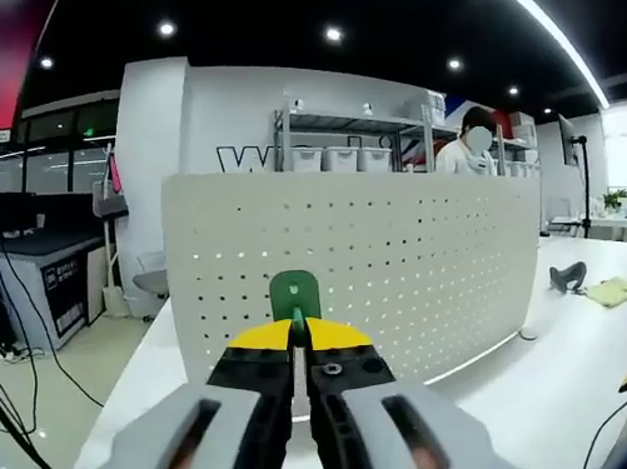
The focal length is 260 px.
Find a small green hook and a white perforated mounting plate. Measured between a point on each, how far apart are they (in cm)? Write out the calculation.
Small green hook: pixel (294, 295), depth ≈ 12.5 cm
White perforated mounting plate: pixel (387, 253), depth ≈ 31.7 cm
Offset across the image ≈ 12.1 cm
Depth offset = 31.7 - 12.5 = 19.2 cm
Total distance = √(offset across the image² + depth offset²) = √(12.1² + 19.2²) = 22.7 cm
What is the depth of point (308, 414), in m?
0.300
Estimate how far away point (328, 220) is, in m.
0.302
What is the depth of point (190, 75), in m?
2.560
